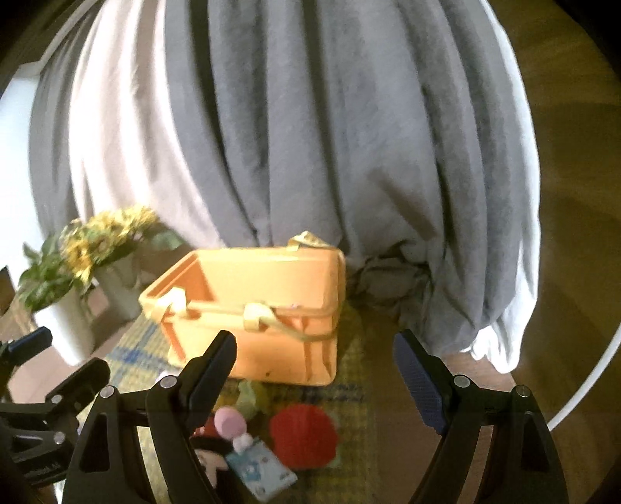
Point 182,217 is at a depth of 524mm.
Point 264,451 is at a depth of 202mm.
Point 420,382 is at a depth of 77mm.
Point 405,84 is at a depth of 247mm.
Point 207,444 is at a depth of 192mm.
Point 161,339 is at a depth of 399mm.
